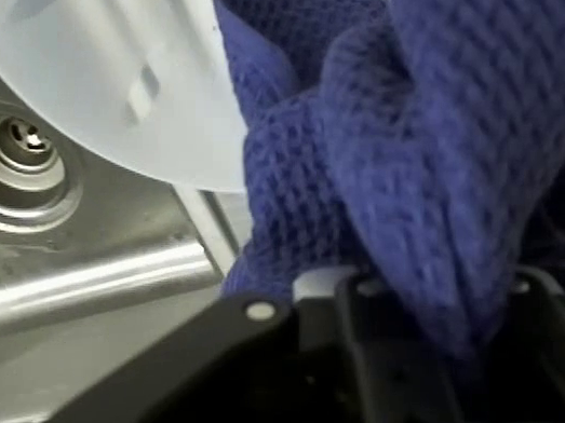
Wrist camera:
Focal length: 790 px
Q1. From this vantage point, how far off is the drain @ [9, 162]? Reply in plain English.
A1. In camera coordinates, the drain @ [9, 162] has a depth of 56.2 cm.

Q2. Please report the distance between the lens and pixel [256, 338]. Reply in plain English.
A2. Looking through the camera, pixel [256, 338] is about 11.2 cm away.

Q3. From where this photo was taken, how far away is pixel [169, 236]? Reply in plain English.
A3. The distance between the lens and pixel [169, 236] is 56.5 cm.

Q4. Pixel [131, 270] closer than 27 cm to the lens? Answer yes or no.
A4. no

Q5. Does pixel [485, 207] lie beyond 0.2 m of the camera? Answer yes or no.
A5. no

